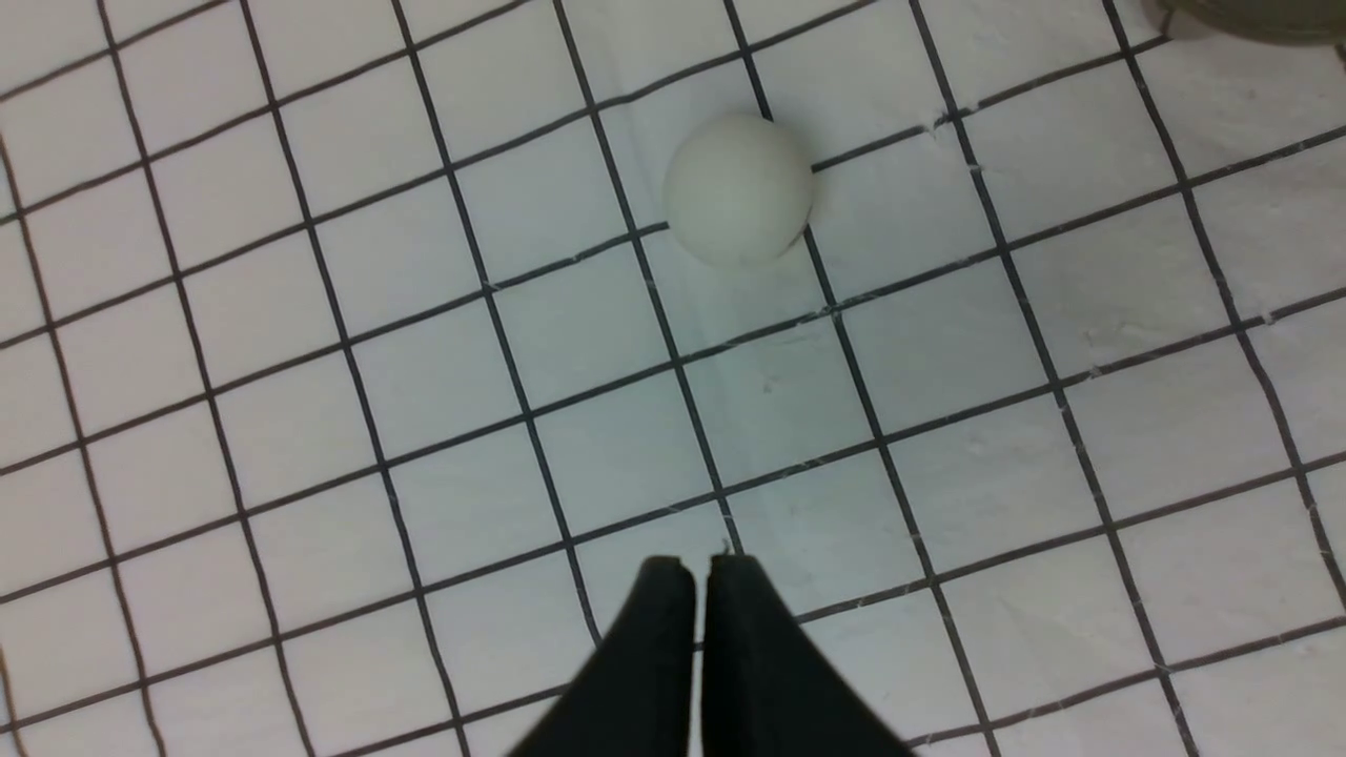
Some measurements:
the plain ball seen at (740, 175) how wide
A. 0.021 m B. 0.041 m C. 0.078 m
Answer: B.
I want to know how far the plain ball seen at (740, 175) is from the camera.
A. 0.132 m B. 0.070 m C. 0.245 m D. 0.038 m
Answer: C.
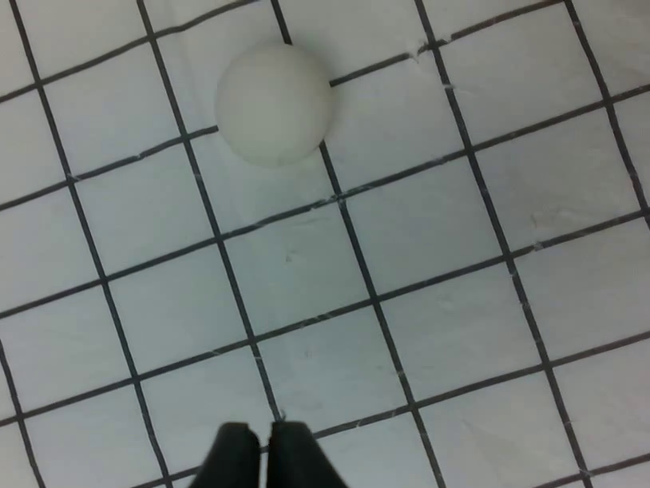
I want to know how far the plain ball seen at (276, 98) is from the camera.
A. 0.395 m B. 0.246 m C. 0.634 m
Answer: B.
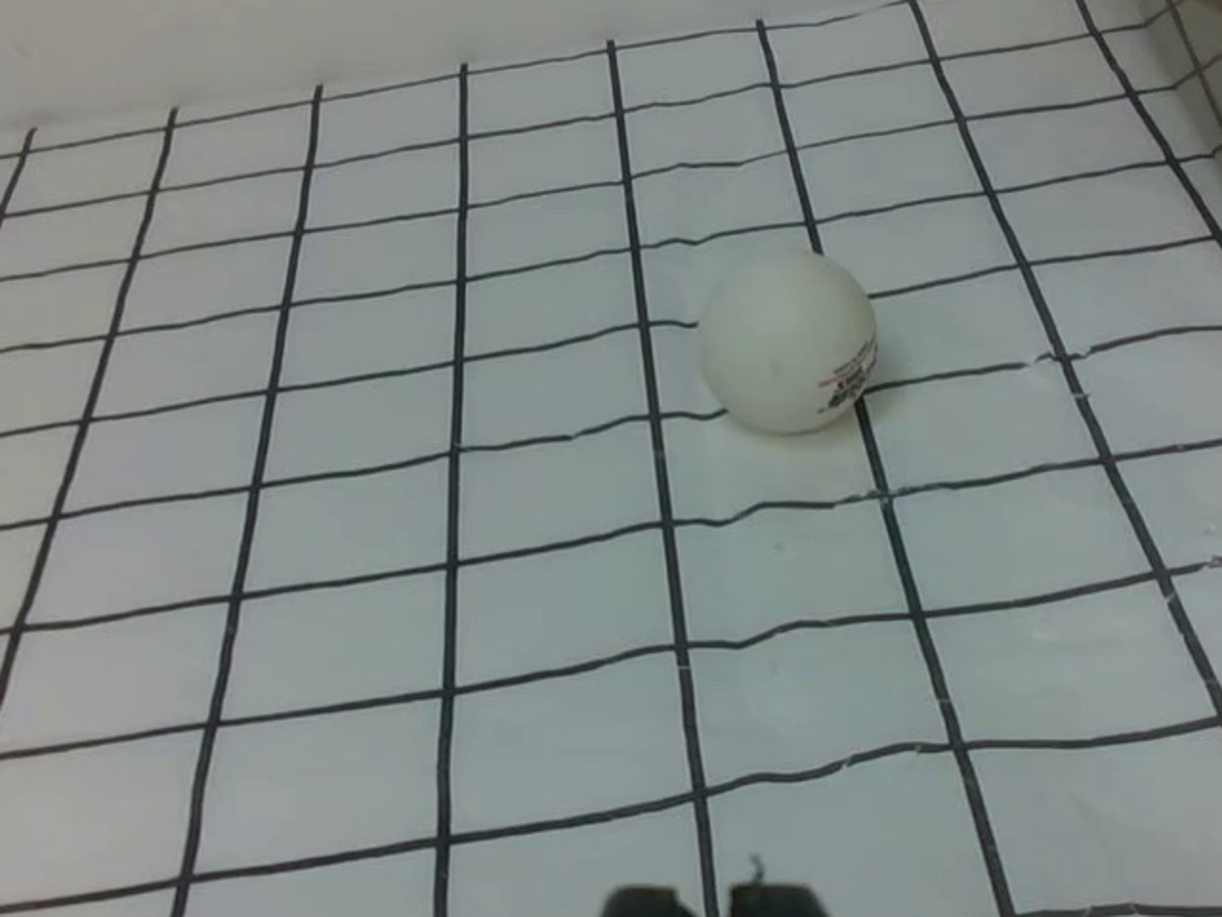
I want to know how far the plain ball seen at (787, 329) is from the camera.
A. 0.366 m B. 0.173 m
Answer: A.
